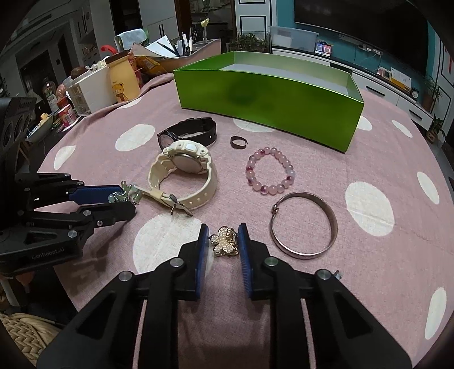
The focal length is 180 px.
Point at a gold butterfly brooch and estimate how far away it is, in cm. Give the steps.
Pixel: (224, 241)
Edges: (221, 226), (225, 255)
Apparent size = √((225 − 221)² + (255 − 226)²) = 29 px
True size ≈ 2.1 cm
Distance = focal length × true size / apparent size = 180 × 2.1 / 29 = 13.0 cm
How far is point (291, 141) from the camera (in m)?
0.204
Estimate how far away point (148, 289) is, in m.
0.064
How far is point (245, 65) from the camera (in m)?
0.348
